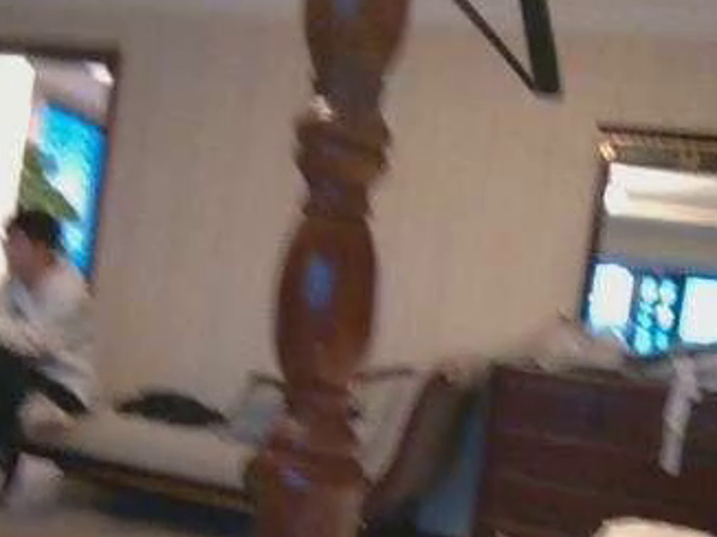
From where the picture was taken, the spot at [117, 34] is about 449.3 cm away.
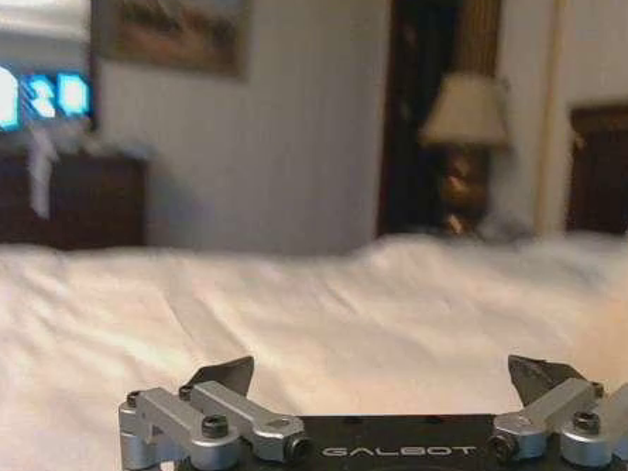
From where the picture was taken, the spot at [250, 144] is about 356.3 cm away.
